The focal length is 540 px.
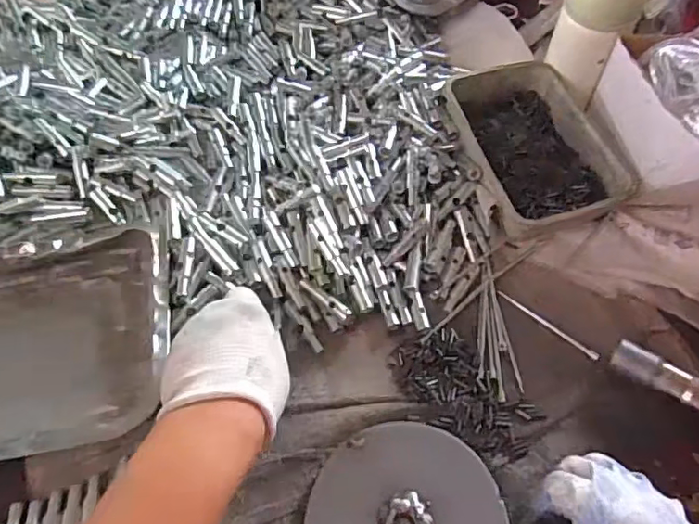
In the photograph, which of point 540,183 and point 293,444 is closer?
point 293,444

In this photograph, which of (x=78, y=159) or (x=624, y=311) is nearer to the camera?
(x=624, y=311)

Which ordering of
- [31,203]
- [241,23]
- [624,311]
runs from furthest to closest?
[241,23]
[31,203]
[624,311]

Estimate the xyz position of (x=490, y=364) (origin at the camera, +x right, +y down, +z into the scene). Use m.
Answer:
(0.107, 0.076, 0.413)

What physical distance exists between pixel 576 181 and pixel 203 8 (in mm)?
466

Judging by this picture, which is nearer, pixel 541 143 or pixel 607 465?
pixel 607 465

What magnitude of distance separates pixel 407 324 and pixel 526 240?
0.440 ft

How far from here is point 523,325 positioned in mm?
430

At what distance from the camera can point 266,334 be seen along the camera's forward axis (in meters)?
0.347

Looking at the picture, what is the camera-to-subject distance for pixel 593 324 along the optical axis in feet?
1.419

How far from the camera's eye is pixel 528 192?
1.588ft

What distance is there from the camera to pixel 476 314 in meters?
0.434

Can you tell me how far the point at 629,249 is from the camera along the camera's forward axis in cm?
46.3

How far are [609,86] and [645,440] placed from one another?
0.311 meters

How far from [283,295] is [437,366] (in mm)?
132

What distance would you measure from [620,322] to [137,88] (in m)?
0.508

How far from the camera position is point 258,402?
31.5 cm

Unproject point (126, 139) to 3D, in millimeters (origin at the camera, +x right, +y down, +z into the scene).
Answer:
(-209, -116, 510)

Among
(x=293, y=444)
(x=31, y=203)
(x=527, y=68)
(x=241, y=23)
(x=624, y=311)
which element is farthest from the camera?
(x=241, y=23)

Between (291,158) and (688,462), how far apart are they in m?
0.389

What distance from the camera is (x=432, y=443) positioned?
37.9cm

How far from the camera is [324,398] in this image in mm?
404

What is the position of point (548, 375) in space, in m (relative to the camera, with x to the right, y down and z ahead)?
(0.149, 0.084, 0.408)
